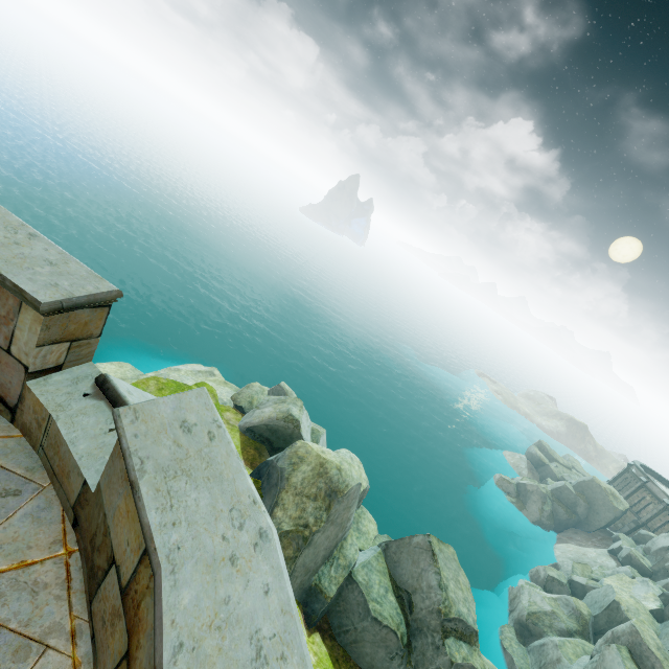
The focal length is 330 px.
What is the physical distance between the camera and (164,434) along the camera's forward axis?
2279 mm

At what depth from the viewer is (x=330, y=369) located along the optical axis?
56.6 metres

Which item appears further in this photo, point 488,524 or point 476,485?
point 476,485

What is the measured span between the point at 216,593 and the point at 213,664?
0.88 ft

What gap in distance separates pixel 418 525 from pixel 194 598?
177 ft

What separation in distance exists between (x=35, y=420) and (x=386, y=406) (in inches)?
2589

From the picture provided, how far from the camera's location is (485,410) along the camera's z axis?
7762cm

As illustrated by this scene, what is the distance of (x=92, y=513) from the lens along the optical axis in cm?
258

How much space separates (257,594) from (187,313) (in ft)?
174

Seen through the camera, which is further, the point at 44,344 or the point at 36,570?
the point at 44,344

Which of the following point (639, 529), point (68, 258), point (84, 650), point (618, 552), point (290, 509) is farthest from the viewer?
point (639, 529)

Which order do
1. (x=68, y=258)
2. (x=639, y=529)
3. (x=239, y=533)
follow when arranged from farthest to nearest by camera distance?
1. (x=639, y=529)
2. (x=68, y=258)
3. (x=239, y=533)

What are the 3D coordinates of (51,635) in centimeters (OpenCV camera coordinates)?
(-193, 205, 228)

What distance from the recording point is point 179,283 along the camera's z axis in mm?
59000

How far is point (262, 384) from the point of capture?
4400 centimetres

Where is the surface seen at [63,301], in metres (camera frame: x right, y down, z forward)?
(-2.30, -0.28, 2.83)

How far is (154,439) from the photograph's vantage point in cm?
222

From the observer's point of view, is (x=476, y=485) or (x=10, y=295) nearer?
(x=10, y=295)

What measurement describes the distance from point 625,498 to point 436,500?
24936 millimetres

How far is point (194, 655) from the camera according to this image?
1.47m

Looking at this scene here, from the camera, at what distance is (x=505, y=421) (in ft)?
237

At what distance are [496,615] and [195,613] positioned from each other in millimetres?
35827

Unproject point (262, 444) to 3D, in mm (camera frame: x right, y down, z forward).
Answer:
(-4178, 6434, 19516)
